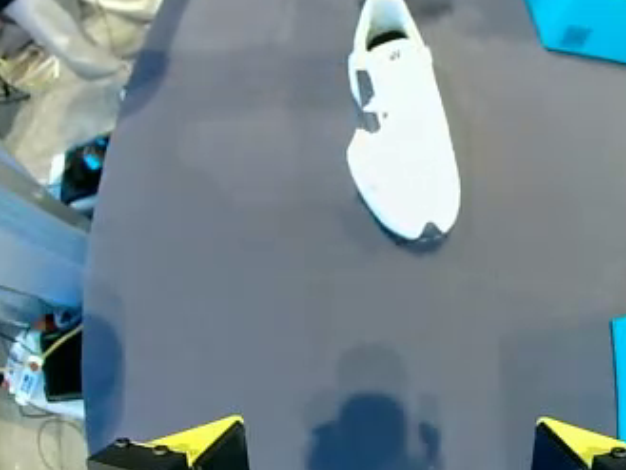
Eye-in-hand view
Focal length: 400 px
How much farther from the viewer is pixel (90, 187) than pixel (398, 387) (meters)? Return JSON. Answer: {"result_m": 0.674}
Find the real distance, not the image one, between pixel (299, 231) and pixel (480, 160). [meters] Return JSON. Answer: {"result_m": 0.226}
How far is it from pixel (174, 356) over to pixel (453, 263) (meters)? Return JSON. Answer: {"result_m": 0.327}
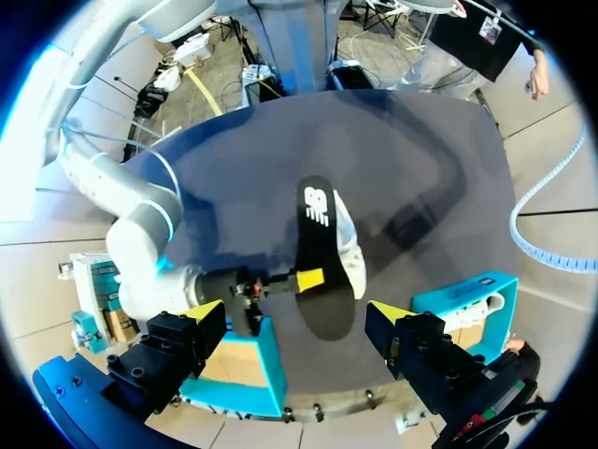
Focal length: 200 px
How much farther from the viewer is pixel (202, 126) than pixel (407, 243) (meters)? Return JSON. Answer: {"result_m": 0.074}
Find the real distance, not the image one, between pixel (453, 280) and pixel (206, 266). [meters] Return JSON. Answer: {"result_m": 0.763}
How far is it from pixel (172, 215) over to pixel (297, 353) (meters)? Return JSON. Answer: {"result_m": 0.501}
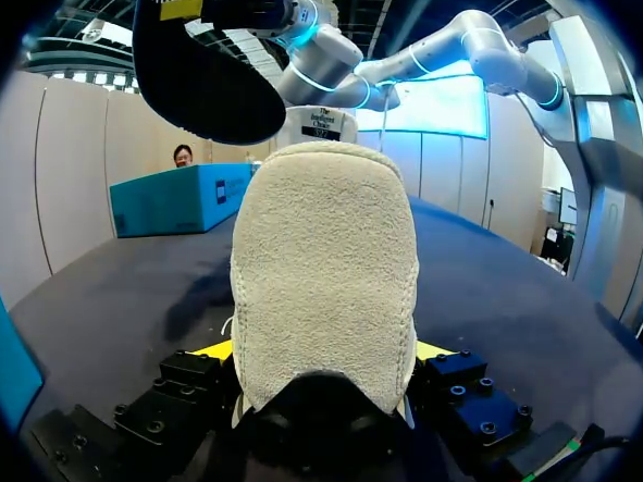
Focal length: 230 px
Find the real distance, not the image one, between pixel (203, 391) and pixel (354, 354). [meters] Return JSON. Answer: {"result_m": 0.058}
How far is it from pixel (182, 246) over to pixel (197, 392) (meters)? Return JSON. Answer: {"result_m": 0.365}
